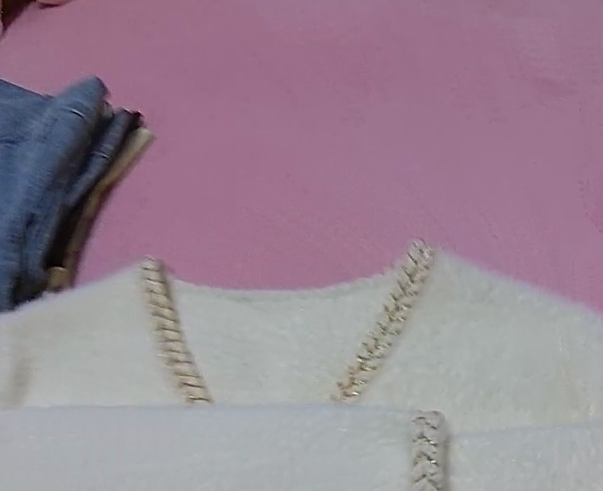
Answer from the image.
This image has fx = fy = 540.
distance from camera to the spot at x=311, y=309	0.349 metres
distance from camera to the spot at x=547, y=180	0.419 metres
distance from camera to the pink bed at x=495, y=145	0.459 metres
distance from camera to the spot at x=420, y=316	0.324 metres
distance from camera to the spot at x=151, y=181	0.486 metres
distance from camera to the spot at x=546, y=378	0.284 metres
